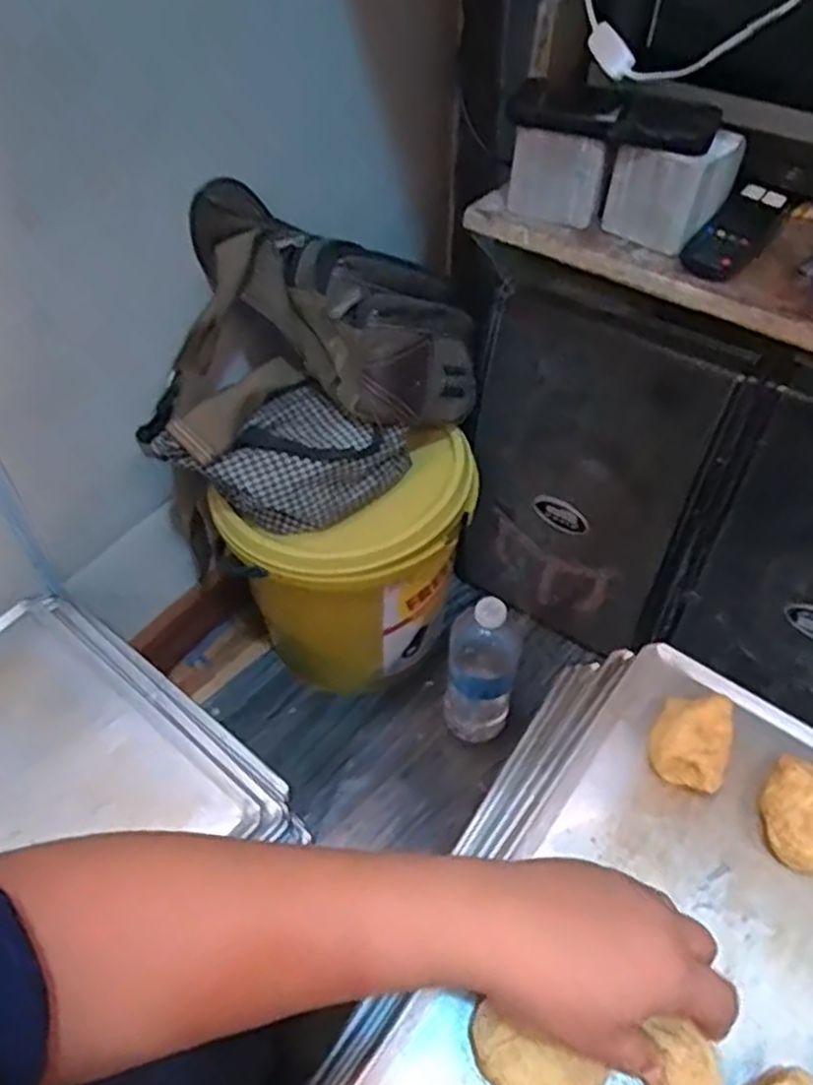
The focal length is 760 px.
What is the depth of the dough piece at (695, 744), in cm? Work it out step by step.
Opposite edges: (701, 695), (701, 794)
Physical size ≈ 6.1 cm
Size in pixels = 794 - 695 = 99 px
Depth = focal length × physical size / size in pixels = 760 × 6.1 / 99 = 46.8 cm
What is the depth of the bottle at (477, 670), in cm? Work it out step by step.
Opposite edges: (489, 596), (475, 744)
Physical size ≈ 16.8 cm
Size in pixels = √((489 - 475)² + (744 - 596)²) = 149 px
Depth = focal length × physical size / size in pixels = 760 × 16.8 / 149 = 85.7 cm
